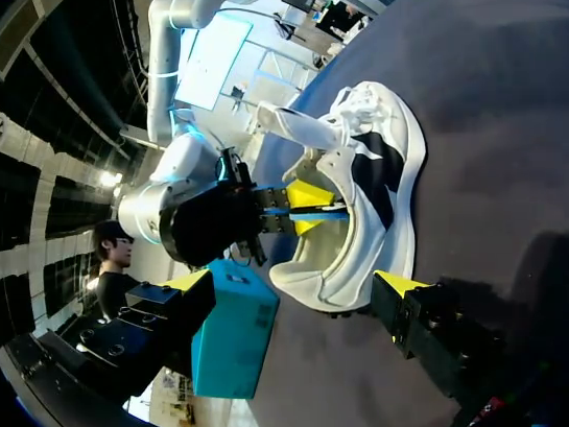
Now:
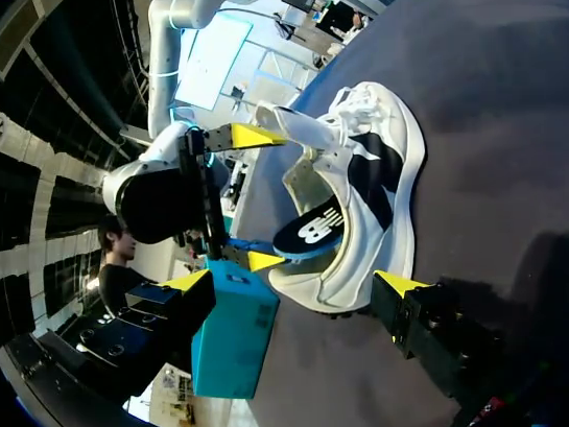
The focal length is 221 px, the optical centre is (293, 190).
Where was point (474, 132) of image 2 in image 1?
[474, 132]
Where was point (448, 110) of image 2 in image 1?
[448, 110]
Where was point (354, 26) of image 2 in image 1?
[354, 26]
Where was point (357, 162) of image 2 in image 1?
[360, 161]
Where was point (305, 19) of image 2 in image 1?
[305, 19]
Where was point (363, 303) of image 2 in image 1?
[364, 302]
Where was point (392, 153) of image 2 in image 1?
[393, 153]
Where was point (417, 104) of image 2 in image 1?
[417, 104]
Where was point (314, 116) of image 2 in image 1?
[315, 116]
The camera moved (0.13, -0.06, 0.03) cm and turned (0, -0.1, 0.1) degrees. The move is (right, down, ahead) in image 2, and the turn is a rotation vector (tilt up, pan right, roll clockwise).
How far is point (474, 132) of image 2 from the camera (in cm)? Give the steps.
Same point in image 1: (474, 132)
Lens distortion: too large to triangulate
Estimated depth ≈ 15.0 cm
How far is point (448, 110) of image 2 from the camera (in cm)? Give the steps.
Same point in image 1: (448, 110)
Lens distortion: too large to triangulate
Estimated depth ≈ 18.3 cm
